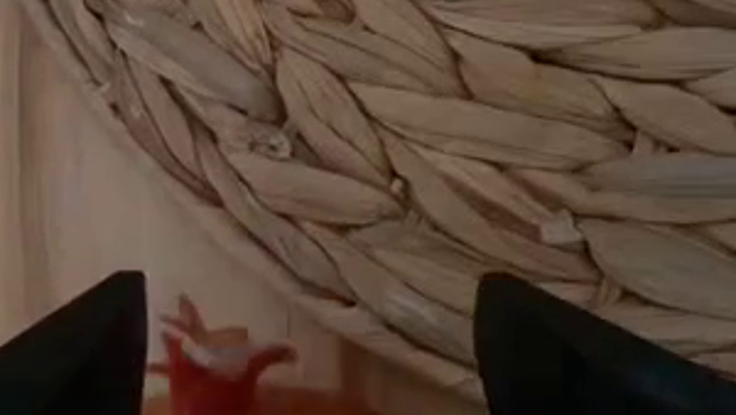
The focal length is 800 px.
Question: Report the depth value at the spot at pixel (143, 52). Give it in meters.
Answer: 0.167

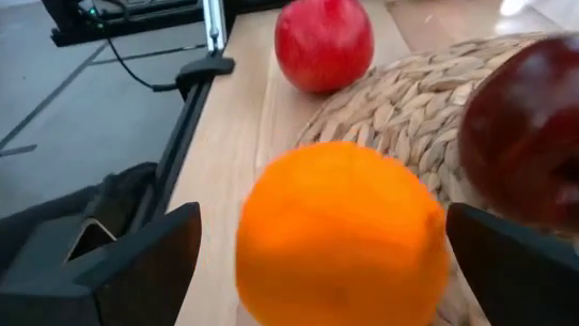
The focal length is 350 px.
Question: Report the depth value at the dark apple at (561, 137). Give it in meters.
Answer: 0.113

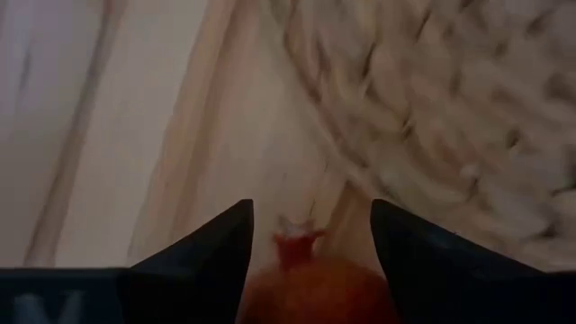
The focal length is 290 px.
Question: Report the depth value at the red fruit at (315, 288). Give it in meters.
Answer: 0.135

